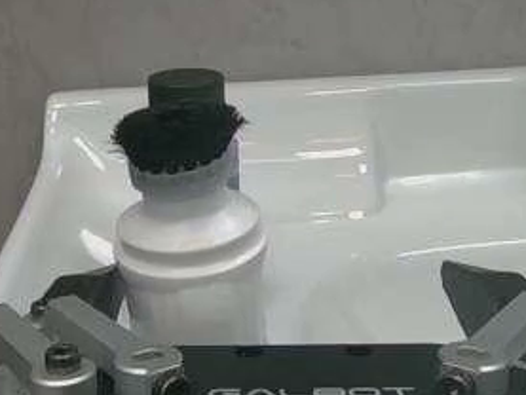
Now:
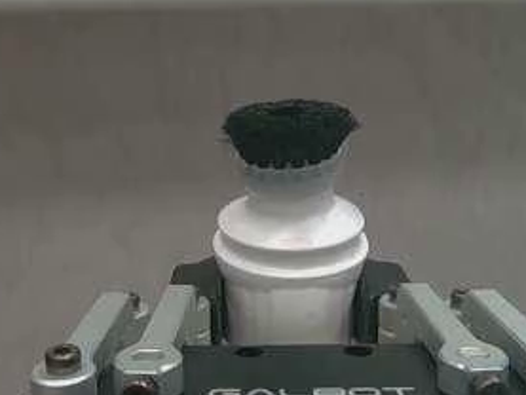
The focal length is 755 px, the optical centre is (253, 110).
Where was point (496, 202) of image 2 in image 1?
out of view
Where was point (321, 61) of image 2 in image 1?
out of view
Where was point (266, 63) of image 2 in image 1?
out of view
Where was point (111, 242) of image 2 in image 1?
out of view
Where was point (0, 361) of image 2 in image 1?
out of view
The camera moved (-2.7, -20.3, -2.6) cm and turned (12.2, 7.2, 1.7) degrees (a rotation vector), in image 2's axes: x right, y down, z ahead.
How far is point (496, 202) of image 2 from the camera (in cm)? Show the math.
Match in image 1: out of view, so can't triangulate
Depth by eye ≈ 58.0 cm
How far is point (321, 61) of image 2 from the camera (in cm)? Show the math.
Match in image 1: out of view, so can't triangulate
Depth by eye ≈ 53.7 cm
